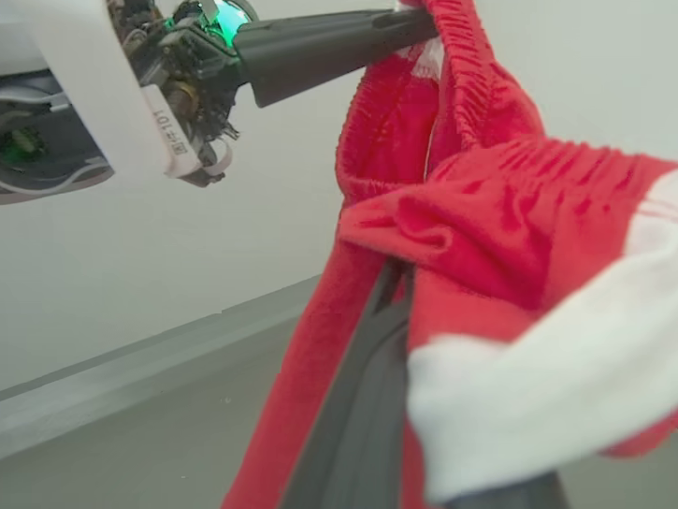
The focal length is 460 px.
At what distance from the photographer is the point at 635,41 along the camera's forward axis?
61.2 centimetres

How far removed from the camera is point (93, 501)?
719mm

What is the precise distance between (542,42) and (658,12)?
0.205 m

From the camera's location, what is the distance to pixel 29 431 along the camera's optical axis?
0.856 m

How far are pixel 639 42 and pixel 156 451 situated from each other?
38.34 inches

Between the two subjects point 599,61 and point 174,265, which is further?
point 174,265

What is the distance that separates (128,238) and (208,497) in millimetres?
425

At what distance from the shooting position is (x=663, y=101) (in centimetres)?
59.3

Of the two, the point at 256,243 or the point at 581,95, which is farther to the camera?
the point at 256,243

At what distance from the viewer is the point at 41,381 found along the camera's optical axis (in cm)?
85.4

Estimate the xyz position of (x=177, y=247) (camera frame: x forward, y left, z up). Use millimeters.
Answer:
(838, 274, 12)

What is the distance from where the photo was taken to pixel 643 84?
613 millimetres

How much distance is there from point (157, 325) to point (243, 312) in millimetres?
151

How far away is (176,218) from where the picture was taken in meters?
0.812

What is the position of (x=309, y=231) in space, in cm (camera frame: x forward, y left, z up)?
(89.2, 5.3, 4.4)

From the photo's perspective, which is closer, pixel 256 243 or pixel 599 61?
pixel 599 61

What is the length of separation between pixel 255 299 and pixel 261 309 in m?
0.026

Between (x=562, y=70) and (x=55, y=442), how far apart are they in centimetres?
106.2

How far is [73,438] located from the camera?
834 millimetres

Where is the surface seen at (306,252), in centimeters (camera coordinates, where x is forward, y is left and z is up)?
(91.5, 6.0, 0.5)

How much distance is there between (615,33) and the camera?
635mm
